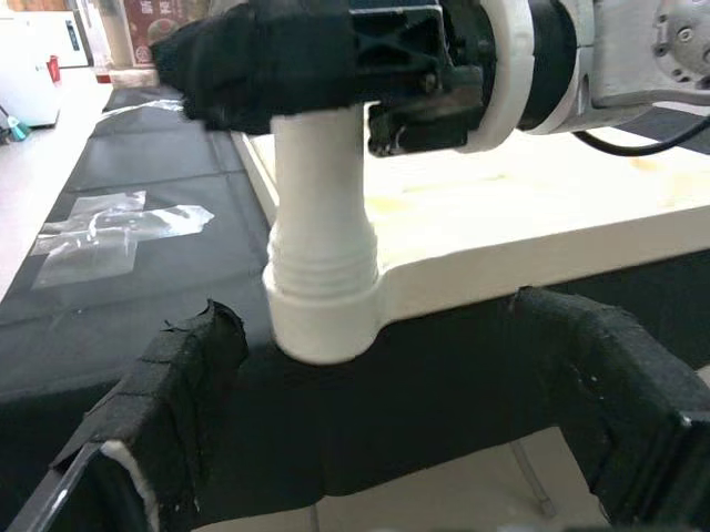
Query: Find the depth of the spot at (414, 456). I need it in centimeters. Format: JSON
Result: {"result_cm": 29.6}
Query: How far is the spot at (231, 222) from where the picture was taken? I need it in centimeters. Format: JSON
Result: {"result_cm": 38.0}
Query: the camera and the spot at (628, 499) less than 3 centimeters apart? Format: JSON
Result: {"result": false}
Query: What's the distance to the spot at (436, 323) from the camera position? I need it in centimeters. Format: JSON
Result: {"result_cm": 26.6}
Query: From the camera's point of view, which is nearer: the spot at (415, 381) or the spot at (282, 207)? Format: JSON
Result: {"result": "spot at (282, 207)"}
Query: From where this photo was taken, how far away is the spot at (108, 126)? I need it in centimeters. Format: JSON
Result: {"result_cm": 63.9}
Query: Please estimate how far the spot at (282, 207) lies from the spot at (628, 499). I need it in centimeters. Format: JSON
Result: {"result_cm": 15.0}
